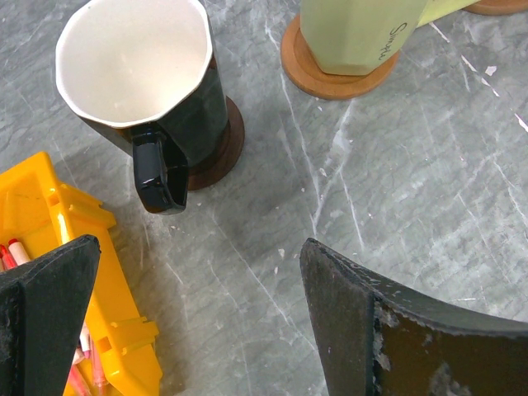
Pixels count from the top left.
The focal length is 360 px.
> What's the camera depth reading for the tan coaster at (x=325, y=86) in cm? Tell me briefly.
The tan coaster at (x=325, y=86) sits 27.3 cm from the camera.
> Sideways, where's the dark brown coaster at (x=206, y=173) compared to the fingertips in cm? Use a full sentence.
Centering the tool tip on the dark brown coaster at (x=206, y=173) calls for a sideways translation of 0.1 cm right.
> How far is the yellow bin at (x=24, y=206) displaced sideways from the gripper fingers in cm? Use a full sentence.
In the left-right direction, the yellow bin at (x=24, y=206) is displaced from the claw by 12.7 cm left.
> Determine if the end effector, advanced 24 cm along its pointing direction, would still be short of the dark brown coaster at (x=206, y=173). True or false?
False
